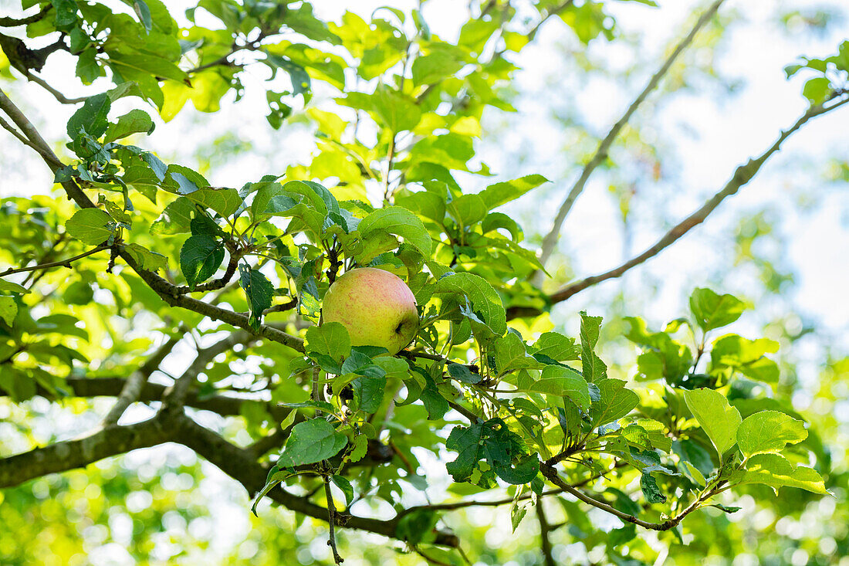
The surface at <374, 244> appears at a camera distance of 30 inches.
A string stretched from the green leaf near <779, 474> to the thin twig near <620, 513> would measure 5 inches.
The camera sees the thin twig near <620, 513> at a depth of 30 inches.
In camera coordinates, the green leaf near <779, 474> has a depth of 30 inches.
By my estimate, the surface at <373, 239> is 30 inches from the camera.
